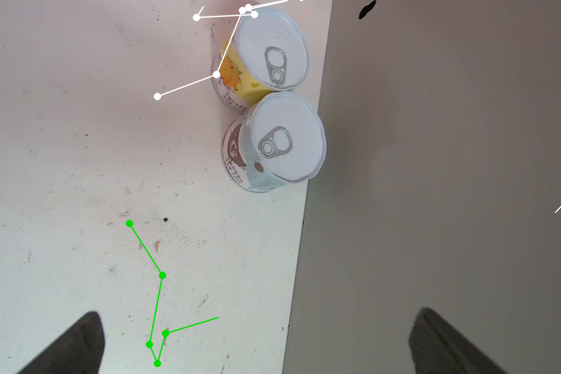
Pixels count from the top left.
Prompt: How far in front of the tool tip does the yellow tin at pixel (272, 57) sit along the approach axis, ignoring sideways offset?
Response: 8.5 inches.

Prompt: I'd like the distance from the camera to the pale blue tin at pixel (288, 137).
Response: 10.2 inches.

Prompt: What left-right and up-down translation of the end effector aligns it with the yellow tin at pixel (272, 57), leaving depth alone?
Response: Right: 0.7 inches; up: 1.5 inches.

